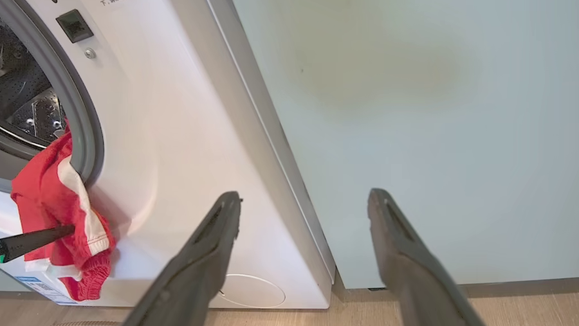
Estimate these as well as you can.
please estimate depth for the point at column 177, row 130
Answer in millimeters.

280 mm.

What is the true 3D distance from the point at column 177, row 130 to the point at column 282, row 152 (millimeters)?

96 mm.

Find the difference in distance from the camera, the point at column 475, row 117 versus the point at column 534, row 29. Answer in millimeters.

48 mm.

In this picture, how far from the camera is the point at column 282, row 152 (millimeters)?

298 mm.

